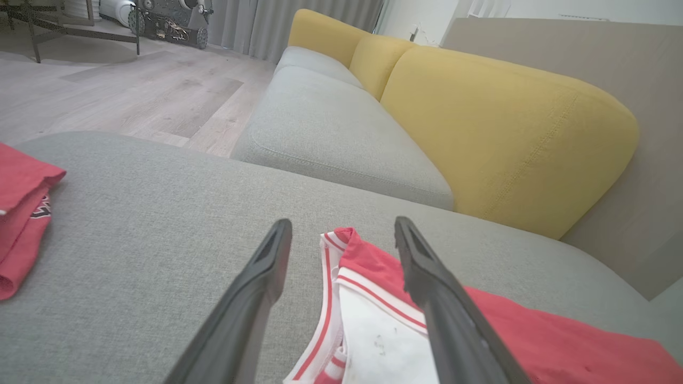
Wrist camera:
Prompt: What's the distance between the spot at (166, 337) and the spot at (187, 196)? (in cm) Reply in plain English.
Response: The distance of the spot at (166, 337) from the spot at (187, 196) is about 15.8 centimetres.

Prompt: What's the distance between the spot at (439, 288) and the spot at (80, 269)? (in cm) Reply in plain English.
Response: The distance of the spot at (439, 288) from the spot at (80, 269) is about 24.3 centimetres.

Prompt: What's the distance between the spot at (107, 112) and the spot at (247, 169)? (in cm) Reply in plain English.
Response: The distance of the spot at (107, 112) from the spot at (247, 169) is about 114.2 centimetres.

Prompt: How far is the spot at (139, 324) from me, looking through this camera? (in cm) Reply in plain English.
Response: Measured from the camera, the spot at (139, 324) is 16.6 centimetres away.

Prompt: Would you say the spot at (247, 169) is behind the spot at (439, 288), depth-wise, from the camera's view? Yes or no?
Response: Yes

